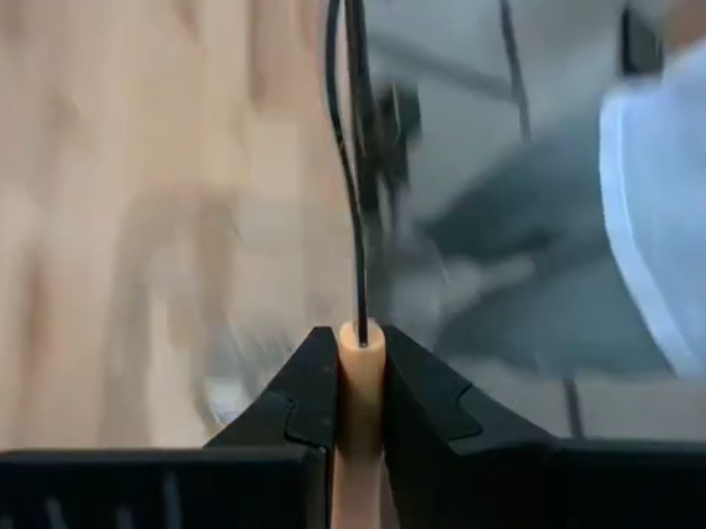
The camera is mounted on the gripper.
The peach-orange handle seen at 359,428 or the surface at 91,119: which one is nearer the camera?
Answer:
peach-orange handle seen at 359,428
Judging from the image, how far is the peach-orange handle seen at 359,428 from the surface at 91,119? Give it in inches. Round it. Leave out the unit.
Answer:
11
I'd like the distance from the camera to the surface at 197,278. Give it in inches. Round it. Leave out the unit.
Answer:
12
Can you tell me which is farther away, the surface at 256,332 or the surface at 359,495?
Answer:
surface at 256,332
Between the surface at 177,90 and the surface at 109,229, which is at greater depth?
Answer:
surface at 177,90
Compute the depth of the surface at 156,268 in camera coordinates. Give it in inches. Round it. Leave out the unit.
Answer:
11
